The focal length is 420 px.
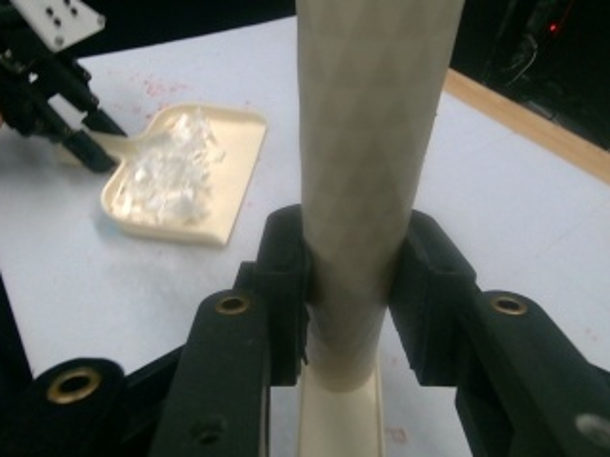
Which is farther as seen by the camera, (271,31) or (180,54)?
(271,31)

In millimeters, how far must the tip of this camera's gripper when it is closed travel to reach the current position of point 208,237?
219

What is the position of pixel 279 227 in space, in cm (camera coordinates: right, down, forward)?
(-0.6, 0.0, 9.4)

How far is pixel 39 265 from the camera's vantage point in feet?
0.973

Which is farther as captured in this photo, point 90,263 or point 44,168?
point 44,168

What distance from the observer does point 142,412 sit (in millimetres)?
65

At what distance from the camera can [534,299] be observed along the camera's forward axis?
302mm

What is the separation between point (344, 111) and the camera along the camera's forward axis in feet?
0.214

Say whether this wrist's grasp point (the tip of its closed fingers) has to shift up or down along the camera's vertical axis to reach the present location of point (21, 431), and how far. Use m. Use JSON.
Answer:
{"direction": "down", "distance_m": 0.018}

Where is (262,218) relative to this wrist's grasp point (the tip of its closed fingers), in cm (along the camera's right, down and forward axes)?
(-4.6, -1.5, 23.1)

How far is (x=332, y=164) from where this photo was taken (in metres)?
0.072

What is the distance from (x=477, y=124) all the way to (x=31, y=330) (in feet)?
1.508

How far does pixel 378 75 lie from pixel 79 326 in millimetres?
271

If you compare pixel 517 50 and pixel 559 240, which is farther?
pixel 517 50

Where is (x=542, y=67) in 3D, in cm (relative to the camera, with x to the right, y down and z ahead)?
(106.2, -72.1, 181.7)

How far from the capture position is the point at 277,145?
414 mm

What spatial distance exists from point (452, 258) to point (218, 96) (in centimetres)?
44.4

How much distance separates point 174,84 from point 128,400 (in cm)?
48.3

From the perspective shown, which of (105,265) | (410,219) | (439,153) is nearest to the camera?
(410,219)

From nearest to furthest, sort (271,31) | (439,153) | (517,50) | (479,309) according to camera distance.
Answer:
(479,309), (439,153), (271,31), (517,50)

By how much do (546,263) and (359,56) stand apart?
0.331 meters

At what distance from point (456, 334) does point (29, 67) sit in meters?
0.362

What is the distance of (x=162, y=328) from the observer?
26.9 centimetres

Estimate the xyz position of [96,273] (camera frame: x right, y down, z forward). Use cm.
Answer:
(-14.7, 3.2, 29.5)

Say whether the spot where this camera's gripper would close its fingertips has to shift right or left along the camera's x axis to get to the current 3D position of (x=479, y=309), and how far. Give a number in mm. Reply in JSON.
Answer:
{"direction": "right", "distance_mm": 18}

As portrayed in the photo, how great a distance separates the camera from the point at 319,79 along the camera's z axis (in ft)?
0.210

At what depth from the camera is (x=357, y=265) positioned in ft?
0.283
